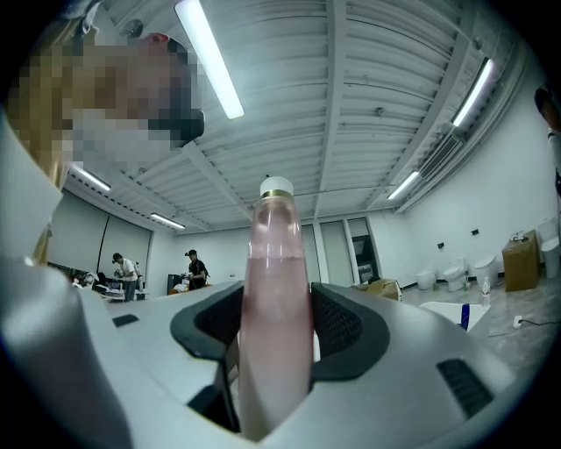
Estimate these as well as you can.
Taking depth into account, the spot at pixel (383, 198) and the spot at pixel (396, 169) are 1.54 metres apart.
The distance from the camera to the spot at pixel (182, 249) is 4.61 metres.
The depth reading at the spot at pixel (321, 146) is 1.86 metres.
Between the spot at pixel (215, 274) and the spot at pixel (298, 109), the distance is 4.87 metres.
